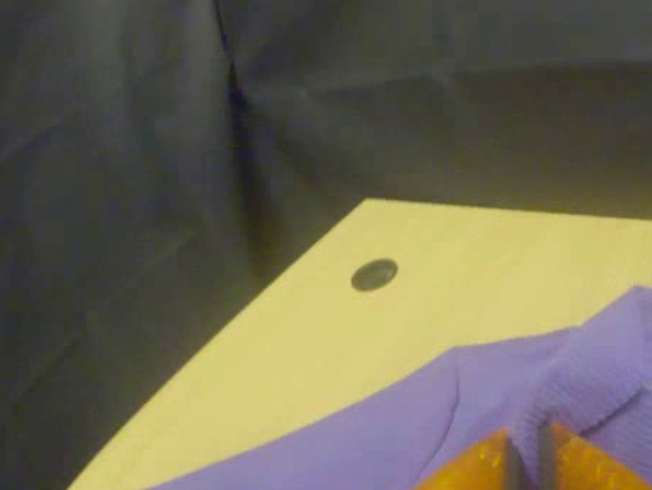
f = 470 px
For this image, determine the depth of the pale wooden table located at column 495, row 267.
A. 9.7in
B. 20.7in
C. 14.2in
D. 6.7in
C
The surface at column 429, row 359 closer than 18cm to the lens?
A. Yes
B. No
B
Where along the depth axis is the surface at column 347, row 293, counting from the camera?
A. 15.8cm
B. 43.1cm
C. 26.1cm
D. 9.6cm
B
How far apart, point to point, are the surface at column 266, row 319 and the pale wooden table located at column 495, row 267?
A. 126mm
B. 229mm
B
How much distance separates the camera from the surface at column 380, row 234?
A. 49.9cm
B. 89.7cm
A
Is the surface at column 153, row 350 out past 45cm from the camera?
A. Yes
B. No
A
